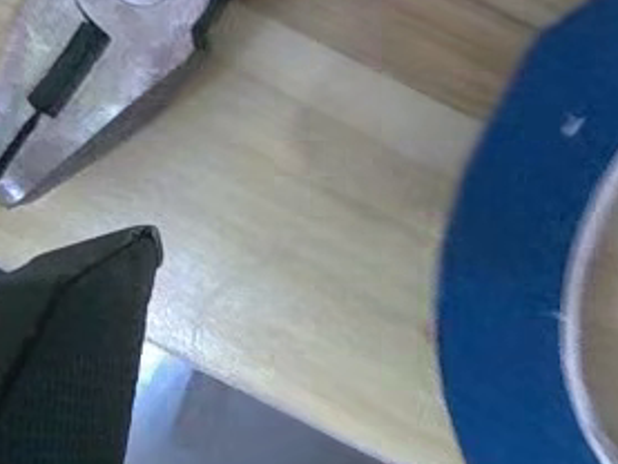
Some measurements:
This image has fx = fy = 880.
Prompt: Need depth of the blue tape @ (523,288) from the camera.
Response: 0.136m

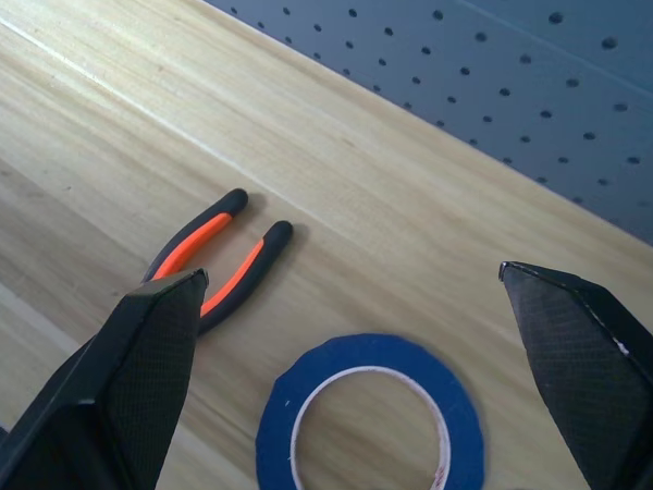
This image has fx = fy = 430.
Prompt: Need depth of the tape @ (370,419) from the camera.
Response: 0.222m

